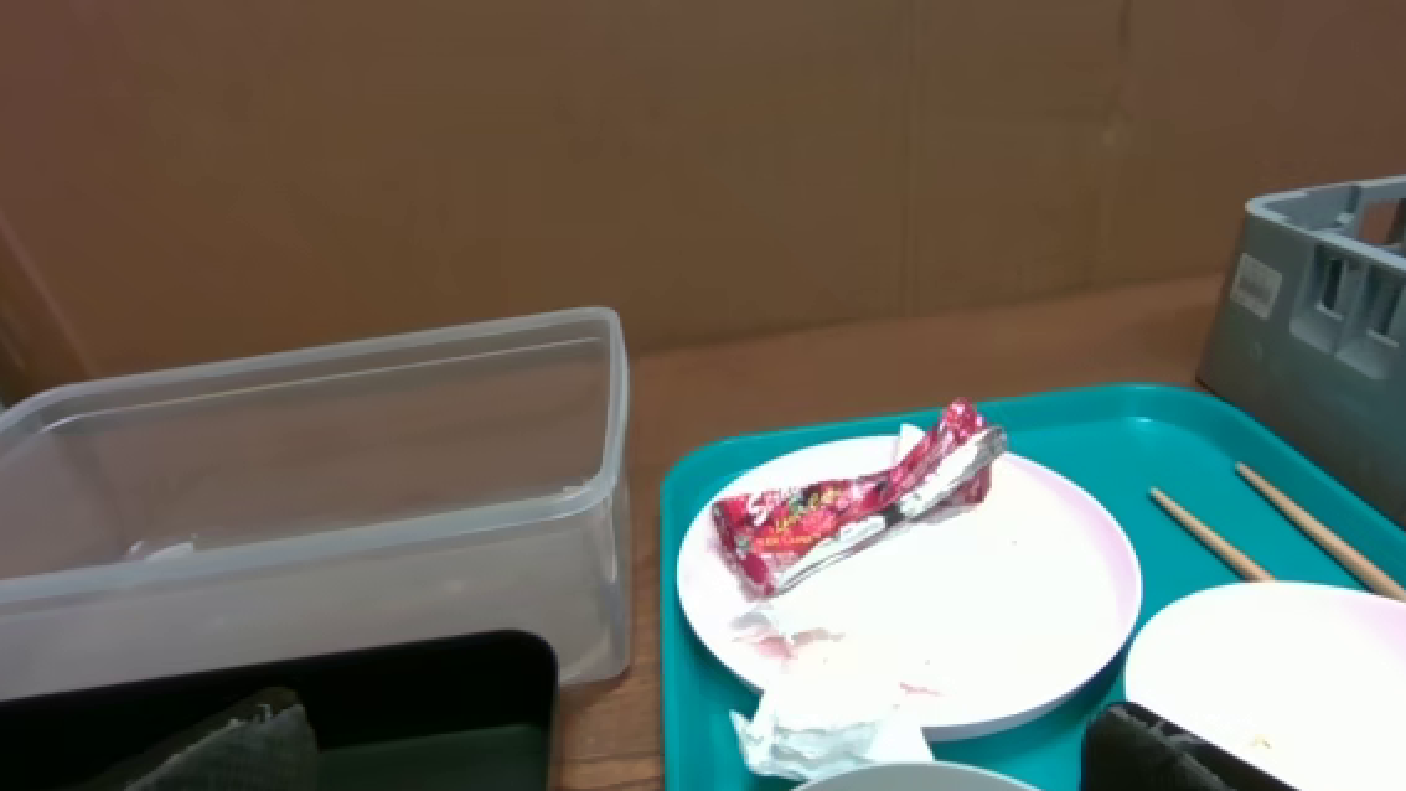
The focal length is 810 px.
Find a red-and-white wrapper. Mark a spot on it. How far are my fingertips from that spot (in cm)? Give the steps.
Where the fingertips would meet: at (692, 735), depth: about 9.5 cm
Red-and-white wrapper: at (794, 529), depth: about 35.0 cm
Ahead = object depth - fingertip depth = 35.0 - 9.5 = 25.5 cm
Right of the fingertips: about 4.2 cm
Down from the fingertips: about 0.1 cm
Straight-line distance = sqrt(ahead^2 + right^2 + down^2) = sqrt(25.5^2 + 4.2^2 + 0.1^2) = 25.8 cm
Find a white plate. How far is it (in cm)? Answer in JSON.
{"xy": [1027, 561], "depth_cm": 34.7}
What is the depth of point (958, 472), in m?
0.363
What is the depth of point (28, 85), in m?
0.526
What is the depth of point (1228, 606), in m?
0.259
